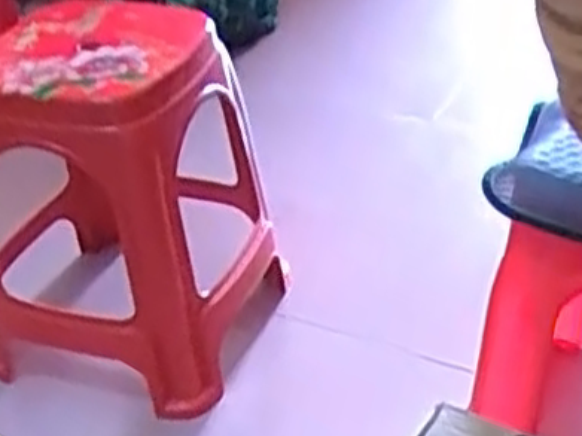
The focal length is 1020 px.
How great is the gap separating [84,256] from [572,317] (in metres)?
0.784

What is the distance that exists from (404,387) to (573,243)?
2.016ft

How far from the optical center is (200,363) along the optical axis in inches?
51.42

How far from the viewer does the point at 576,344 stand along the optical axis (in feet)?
4.465

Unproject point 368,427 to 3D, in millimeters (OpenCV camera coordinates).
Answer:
(112, 304, 1484)

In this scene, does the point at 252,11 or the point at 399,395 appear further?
the point at 252,11

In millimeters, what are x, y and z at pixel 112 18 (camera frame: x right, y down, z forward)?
(-227, -253, 1307)

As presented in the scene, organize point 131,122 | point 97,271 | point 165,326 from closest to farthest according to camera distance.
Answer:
point 131,122
point 165,326
point 97,271

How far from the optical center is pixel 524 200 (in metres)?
0.872

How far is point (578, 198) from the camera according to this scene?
0.828 m

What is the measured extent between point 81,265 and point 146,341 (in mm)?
406

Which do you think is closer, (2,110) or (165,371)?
(2,110)

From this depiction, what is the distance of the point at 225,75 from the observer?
131.1 cm

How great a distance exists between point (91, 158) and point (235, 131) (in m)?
0.327

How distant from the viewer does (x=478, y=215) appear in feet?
6.119

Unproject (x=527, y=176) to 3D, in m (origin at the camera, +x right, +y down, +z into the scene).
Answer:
(0.201, -0.035, 0.862)

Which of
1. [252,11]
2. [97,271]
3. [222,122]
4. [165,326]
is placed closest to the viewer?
[165,326]

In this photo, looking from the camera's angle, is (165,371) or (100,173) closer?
(100,173)

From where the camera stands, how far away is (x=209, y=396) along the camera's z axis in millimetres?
1333

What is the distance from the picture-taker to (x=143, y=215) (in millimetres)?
1198

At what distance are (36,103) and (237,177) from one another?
42.1 cm

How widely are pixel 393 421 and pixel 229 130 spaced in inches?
18.71

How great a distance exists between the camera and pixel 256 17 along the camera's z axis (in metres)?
2.137
